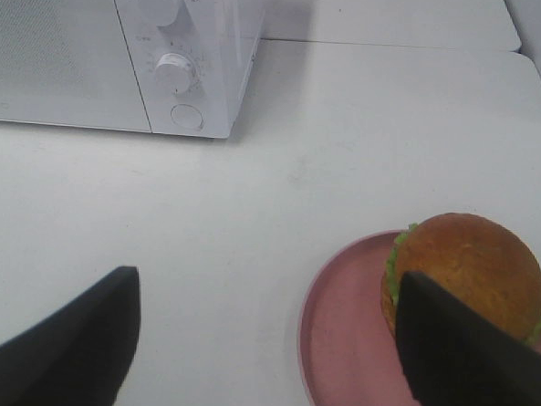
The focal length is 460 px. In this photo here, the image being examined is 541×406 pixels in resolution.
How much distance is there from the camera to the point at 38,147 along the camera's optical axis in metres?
0.542

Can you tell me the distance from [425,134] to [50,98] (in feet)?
1.421

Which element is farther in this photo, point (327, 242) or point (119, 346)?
point (327, 242)

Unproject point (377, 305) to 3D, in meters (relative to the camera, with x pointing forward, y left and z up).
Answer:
(0.399, -0.092, -0.088)

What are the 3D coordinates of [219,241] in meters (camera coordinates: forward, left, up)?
(0.450, 0.050, -0.038)

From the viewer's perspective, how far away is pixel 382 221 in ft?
1.512

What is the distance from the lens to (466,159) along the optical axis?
51.2cm

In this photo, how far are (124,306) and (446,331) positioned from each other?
0.231ft

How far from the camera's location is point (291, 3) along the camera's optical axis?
73.8 cm

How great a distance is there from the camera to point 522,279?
1.015 ft

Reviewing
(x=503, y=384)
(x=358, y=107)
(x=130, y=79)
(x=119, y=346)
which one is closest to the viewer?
(x=503, y=384)

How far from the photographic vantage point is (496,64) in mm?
621

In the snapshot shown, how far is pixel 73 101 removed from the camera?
511mm

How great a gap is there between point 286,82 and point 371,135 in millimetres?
147

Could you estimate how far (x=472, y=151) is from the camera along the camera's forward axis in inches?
20.43

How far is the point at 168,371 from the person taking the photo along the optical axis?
0.375m

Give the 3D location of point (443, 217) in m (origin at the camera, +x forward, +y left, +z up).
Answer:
(0.359, -0.136, -0.011)

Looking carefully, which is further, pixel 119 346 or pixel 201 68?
pixel 201 68

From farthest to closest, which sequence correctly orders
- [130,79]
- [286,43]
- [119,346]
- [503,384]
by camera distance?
[286,43] → [130,79] → [119,346] → [503,384]

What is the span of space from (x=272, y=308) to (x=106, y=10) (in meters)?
0.311

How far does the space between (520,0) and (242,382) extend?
68.0 centimetres

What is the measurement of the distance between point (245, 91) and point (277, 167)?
14.4 centimetres

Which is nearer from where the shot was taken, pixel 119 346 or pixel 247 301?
pixel 119 346
